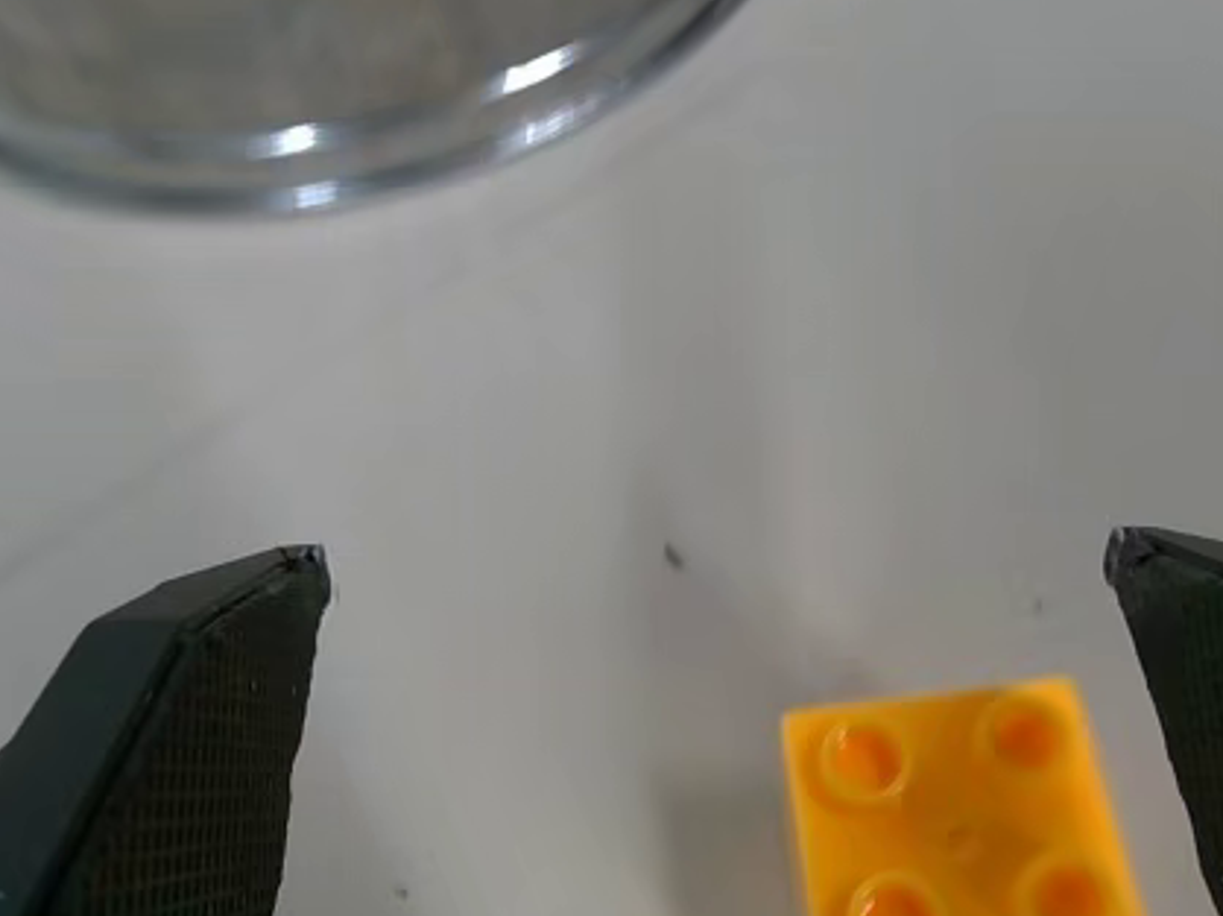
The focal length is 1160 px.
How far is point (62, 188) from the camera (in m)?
0.237
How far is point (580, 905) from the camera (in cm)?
15.2
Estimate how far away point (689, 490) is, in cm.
18.8
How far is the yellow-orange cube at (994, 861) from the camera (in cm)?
11.9
